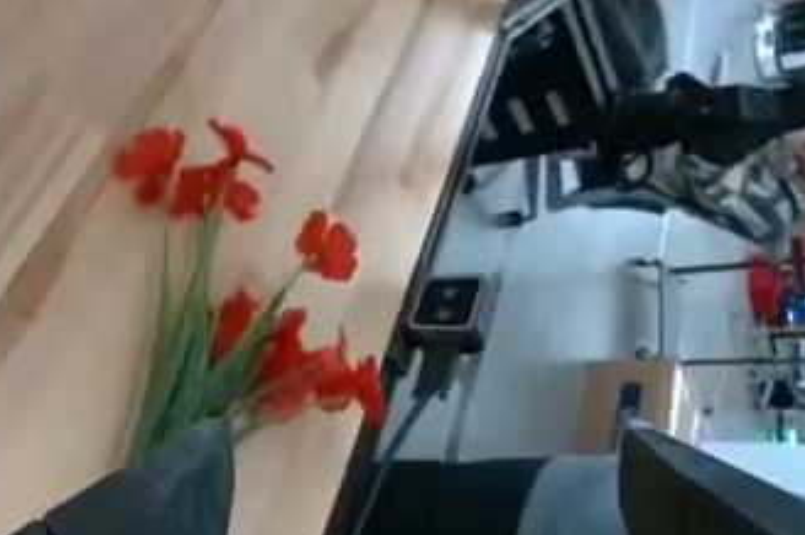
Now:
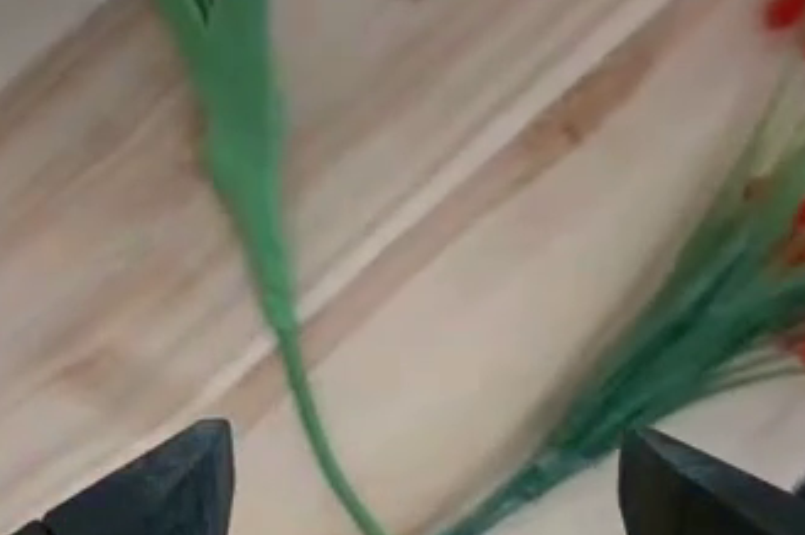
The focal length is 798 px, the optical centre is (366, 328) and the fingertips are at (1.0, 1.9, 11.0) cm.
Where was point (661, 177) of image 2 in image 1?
[108, 322]
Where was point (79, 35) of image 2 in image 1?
out of view
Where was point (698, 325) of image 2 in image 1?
[174, 415]
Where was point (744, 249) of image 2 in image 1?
[187, 352]
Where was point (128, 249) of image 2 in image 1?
out of view
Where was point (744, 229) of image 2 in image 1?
[183, 339]
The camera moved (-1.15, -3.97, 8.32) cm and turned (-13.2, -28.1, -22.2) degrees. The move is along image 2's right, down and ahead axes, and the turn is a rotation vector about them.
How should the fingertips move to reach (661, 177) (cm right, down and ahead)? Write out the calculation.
In image 1: (108, 322)
Lens distortion: small
Corrected for the turn = (108, 322) rotated by (13.2, 28.1, 22.2) degrees = (558, 116)
Disparity in x = 558 - 661 = -103 px
Pixels from centre = 558 - 366 = 192 px
Depth = (focal length · move right - pixels from centre · move ahead) / disparity = (798 · (-1.15) - 192 · 8.32) / (-103) = (-917.7 - 1597.44) / (-103) = -2515.14 / (-103) = 24.4 cm
Right of the camera = (x - centre x) · depth / focal length = (661 - 366) · 24.4 / 798 = 9.0 cm
Down from the camera = (y - centre y) · depth / focal length = (177 - 328) · 24.4 / 798 = -4.6 cm
Offset = (right, down, depth) - fingertips = (9.0, -4.6, 24.4) - (1.0, 1.9, 11.0) = (8.0, -6.5, 13.4) cm
Between the fingers? no
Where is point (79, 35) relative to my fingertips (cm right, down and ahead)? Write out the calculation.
In image 1: out of view, so can't triangulate
Depth ≈ 16.0 cm
Right of the camera = (x - centre x) · depth / focal length = (79 - 366) · 16.0 / 798 = -5.8 cm
Down from the camera = (y - centre y) · depth / focal length = (35 - 328) · 16.0 / 798 = -5.9 cm
Offset = (right, down, depth) - fingertips = (-5.8, -5.9, 16.0) - (1.0, 1.9, 11.0) = (-6.8, -7.8, 5.0) cm
Between the fingers? no
